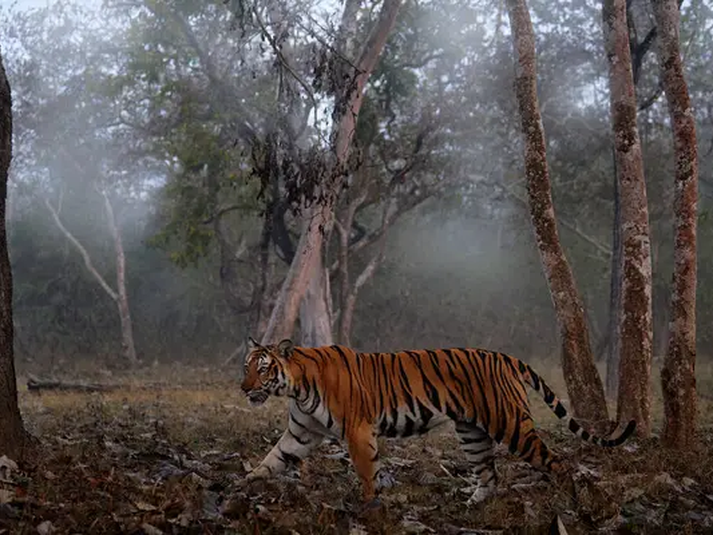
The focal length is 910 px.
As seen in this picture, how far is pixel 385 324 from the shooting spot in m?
31.4

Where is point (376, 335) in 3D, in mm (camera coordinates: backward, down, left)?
(-31277, 2312, -687)

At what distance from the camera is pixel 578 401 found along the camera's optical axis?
993cm

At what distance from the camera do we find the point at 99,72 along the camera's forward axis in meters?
24.9

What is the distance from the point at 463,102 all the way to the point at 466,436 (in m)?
17.9

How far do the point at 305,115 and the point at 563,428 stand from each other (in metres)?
8.61

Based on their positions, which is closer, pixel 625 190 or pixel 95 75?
pixel 625 190

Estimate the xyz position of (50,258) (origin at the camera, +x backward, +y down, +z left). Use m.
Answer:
(-32.59, -0.31, 10.89)

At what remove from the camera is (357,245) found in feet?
77.1

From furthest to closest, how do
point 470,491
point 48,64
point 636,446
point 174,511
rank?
point 48,64 > point 636,446 > point 470,491 > point 174,511

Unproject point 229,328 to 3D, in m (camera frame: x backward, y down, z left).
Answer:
(-32.91, 2.19, 4.57)

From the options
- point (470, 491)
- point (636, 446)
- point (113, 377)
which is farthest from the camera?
point (113, 377)

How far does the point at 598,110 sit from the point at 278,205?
1046cm

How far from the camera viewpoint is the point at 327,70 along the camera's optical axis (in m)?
10.2

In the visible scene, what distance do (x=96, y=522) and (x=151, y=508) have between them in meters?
0.39

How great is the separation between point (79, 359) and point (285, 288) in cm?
1438

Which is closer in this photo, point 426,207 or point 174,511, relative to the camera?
point 174,511

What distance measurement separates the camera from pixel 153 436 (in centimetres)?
925

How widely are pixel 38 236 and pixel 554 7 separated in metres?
19.5

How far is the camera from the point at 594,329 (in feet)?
99.9

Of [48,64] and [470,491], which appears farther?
[48,64]

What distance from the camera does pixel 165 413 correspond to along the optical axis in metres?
12.5

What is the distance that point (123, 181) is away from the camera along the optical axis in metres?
32.3
